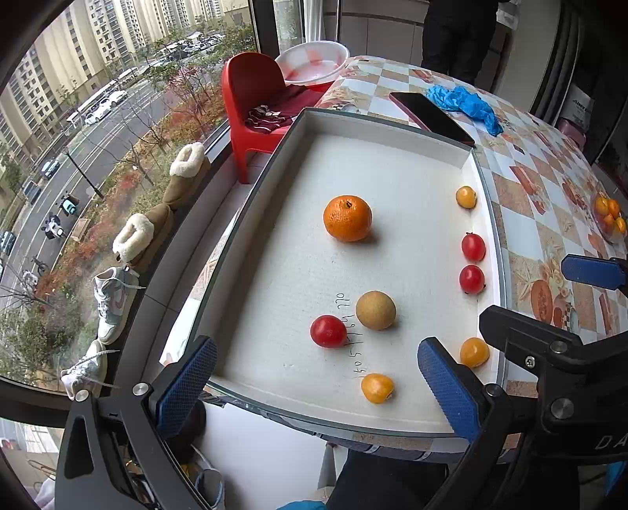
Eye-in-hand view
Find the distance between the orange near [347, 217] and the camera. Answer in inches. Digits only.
6.7
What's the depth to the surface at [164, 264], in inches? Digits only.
27.8
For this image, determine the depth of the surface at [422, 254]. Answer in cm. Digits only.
19.2
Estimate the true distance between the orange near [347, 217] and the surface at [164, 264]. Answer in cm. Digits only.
76.2
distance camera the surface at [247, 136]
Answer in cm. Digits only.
74.9
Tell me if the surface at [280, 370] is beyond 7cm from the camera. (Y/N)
Y.
